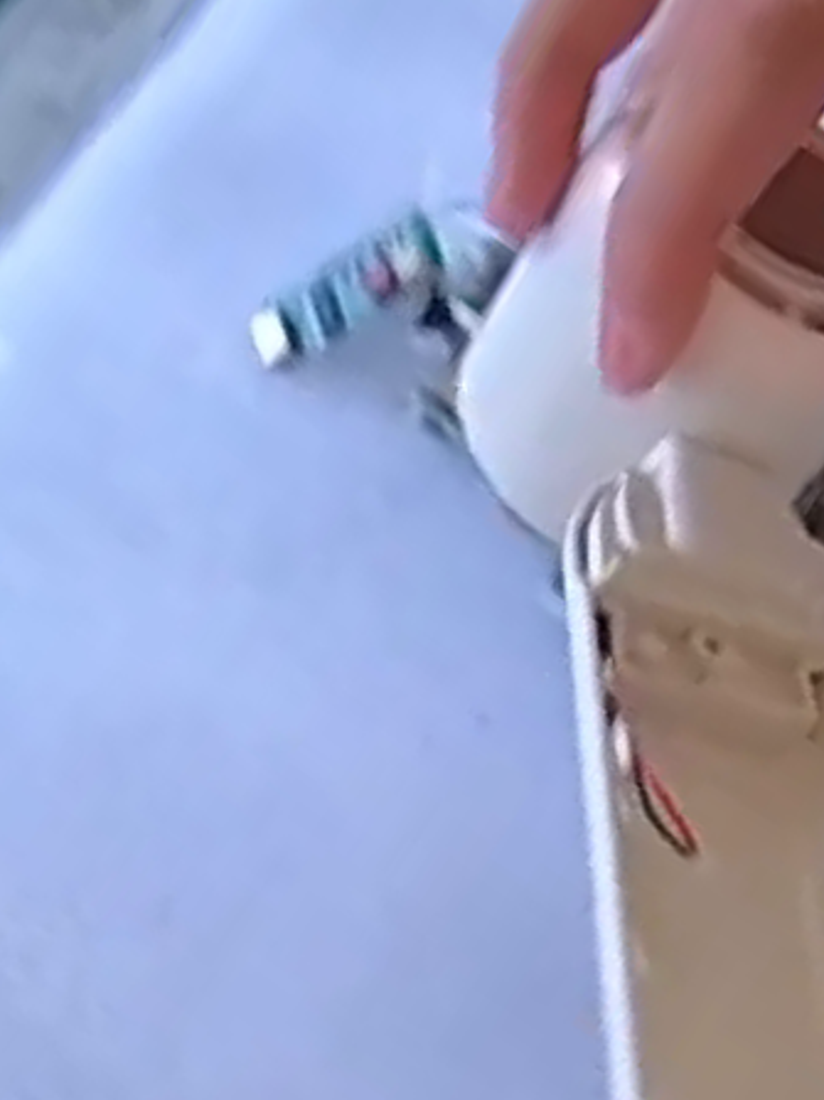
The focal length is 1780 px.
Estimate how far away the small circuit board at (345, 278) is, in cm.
33.1
